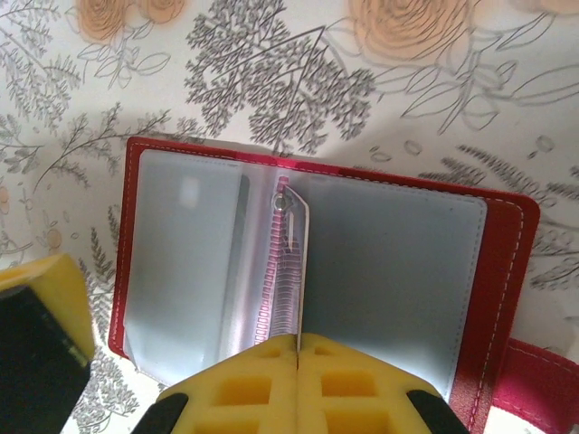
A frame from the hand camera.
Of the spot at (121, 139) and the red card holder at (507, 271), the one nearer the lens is the red card holder at (507, 271).
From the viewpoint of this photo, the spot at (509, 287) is 9.7 cm away.
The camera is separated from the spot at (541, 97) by 9.5 cm.
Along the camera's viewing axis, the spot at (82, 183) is 18.5 cm out.
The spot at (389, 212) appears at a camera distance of 10.9 cm.
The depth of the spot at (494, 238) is 9.7 cm.
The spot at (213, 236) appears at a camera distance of 14.3 cm.
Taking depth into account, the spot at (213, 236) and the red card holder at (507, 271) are 10.3 cm apart.
